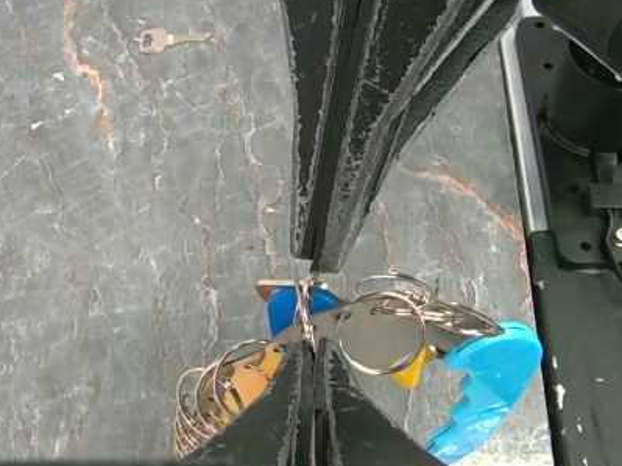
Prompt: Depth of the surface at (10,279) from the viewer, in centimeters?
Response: 36.7 centimeters

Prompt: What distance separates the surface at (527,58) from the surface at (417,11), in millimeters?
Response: 349 millimeters

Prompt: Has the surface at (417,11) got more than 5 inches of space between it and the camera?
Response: no

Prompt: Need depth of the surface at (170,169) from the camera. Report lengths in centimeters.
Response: 40.3 centimeters

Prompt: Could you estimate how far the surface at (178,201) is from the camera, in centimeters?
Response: 38.8 centimeters

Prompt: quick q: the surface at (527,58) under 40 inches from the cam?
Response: yes

